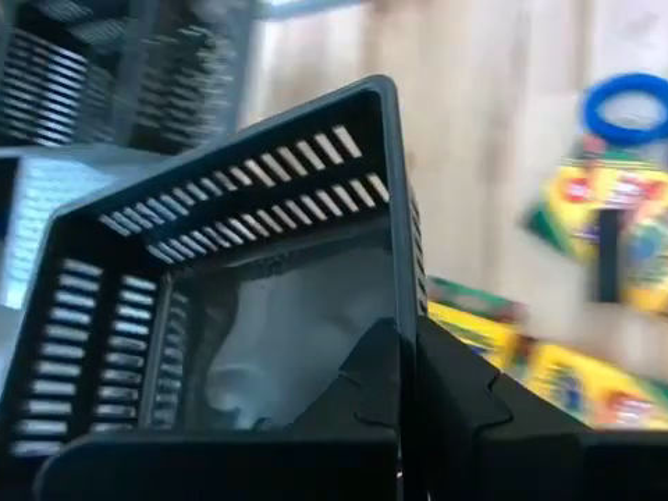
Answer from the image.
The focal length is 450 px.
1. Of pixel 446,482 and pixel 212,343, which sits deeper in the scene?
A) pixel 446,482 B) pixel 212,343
B)
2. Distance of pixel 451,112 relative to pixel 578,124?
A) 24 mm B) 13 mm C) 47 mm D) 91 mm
D)
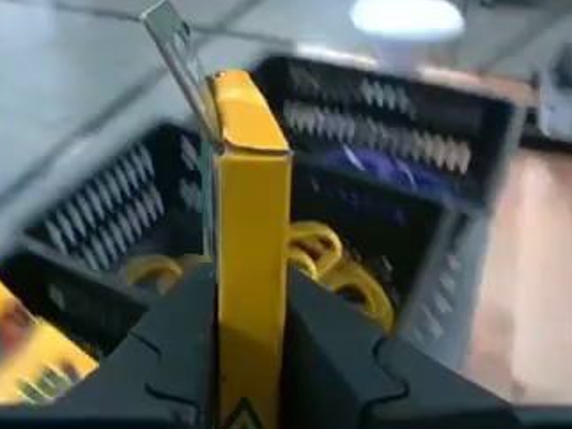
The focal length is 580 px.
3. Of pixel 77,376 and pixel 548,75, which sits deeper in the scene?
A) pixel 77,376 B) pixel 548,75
B)
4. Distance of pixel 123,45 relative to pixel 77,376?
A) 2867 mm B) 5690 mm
A)
